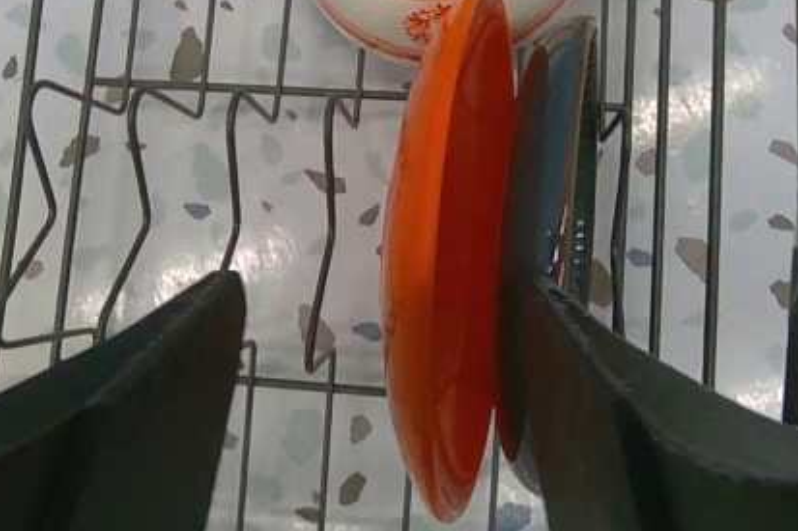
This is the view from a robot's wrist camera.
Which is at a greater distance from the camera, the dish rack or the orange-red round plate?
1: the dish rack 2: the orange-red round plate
1
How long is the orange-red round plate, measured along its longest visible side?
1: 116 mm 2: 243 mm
1
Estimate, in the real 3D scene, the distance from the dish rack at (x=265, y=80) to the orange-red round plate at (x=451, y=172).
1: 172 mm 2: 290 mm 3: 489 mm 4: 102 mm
1
